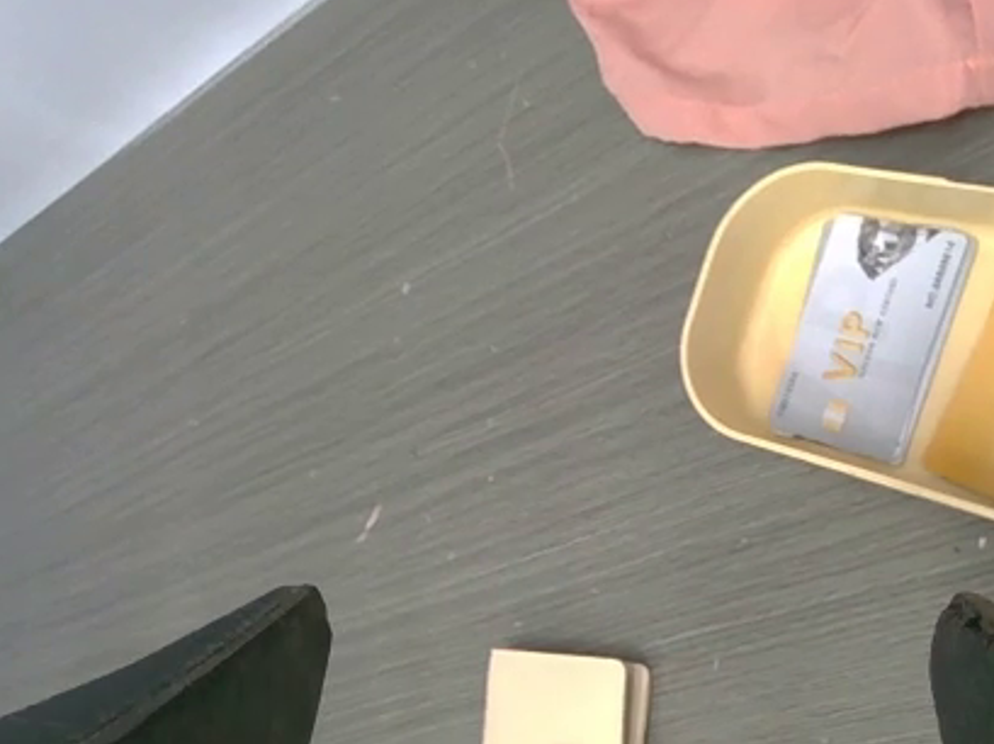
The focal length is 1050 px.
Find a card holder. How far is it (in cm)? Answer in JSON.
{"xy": [565, 708], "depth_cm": 42.8}
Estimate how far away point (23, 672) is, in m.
0.709
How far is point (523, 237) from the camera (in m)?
0.502
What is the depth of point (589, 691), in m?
0.422
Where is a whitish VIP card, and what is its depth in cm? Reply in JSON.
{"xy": [893, 268], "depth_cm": 38.2}
